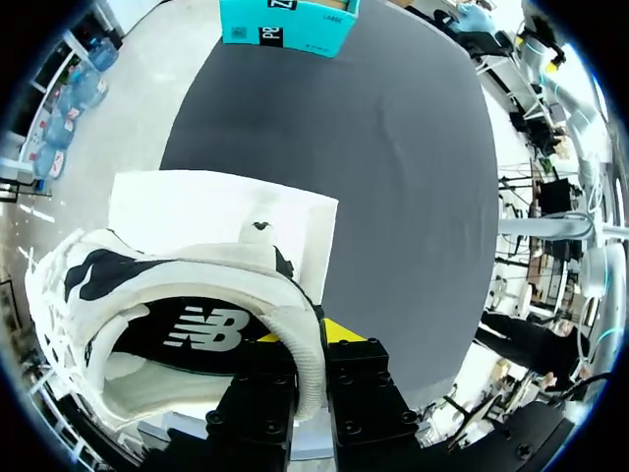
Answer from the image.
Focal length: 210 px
(1) Camera-wise, the spot at pixel (151, 197) or the spot at pixel (486, 243), which is closer?
Solution: The spot at pixel (151, 197) is closer.
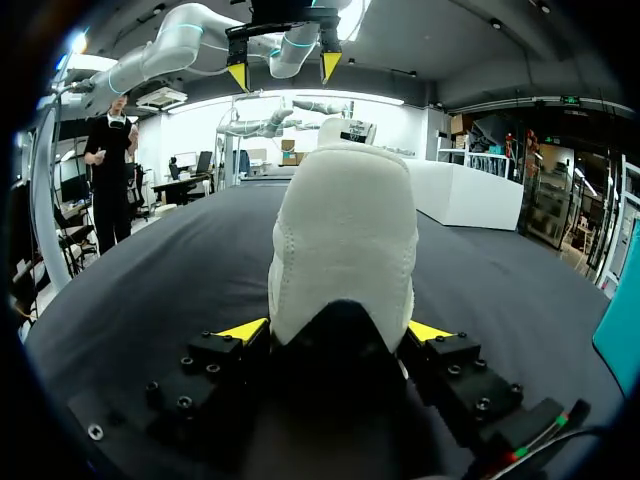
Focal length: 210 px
(2) Camera-wise, the spot at pixel (460, 117) or the spot at pixel (430, 138), which is closer?
Solution: The spot at pixel (460, 117) is closer.
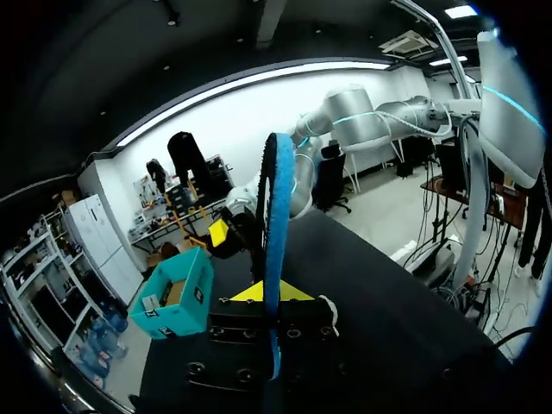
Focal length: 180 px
(3) Camera-wise, the spot at pixel (373, 221) or the spot at pixel (316, 241), which is closer?
Solution: The spot at pixel (316, 241) is closer.
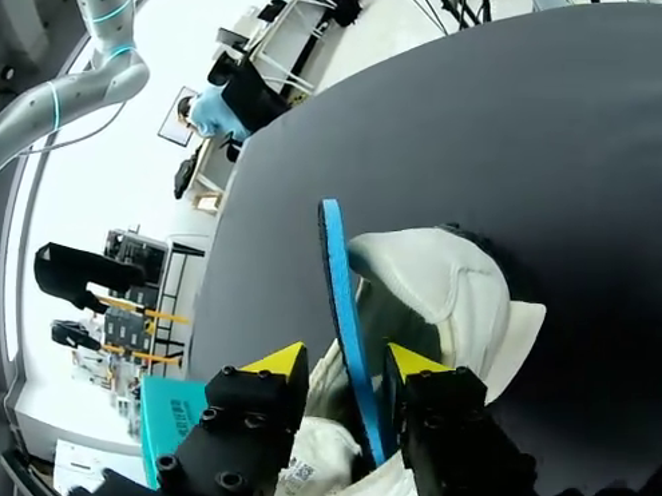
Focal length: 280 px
(4) Camera-wise, the spot at pixel (522, 74) or the spot at pixel (189, 166), which is closer?
Solution: The spot at pixel (522, 74) is closer.
